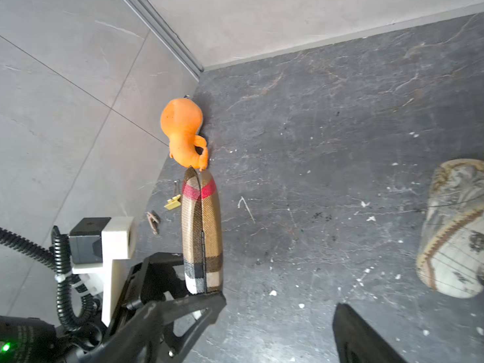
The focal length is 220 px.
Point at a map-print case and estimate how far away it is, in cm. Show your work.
Pixel: (458, 229)
Edge pixels: (447, 295), (470, 159)
Span in pixels = √((470 − 447)² + (295 − 159)²) = 138 px
Physical span ≈ 15.9 cm
Depth = focal length × physical span ÷ span in pixels = 220 × 15.9 ÷ 138 = 25.3 cm
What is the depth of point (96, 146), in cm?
61.6
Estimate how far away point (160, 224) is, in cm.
61.1
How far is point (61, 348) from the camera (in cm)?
21.1
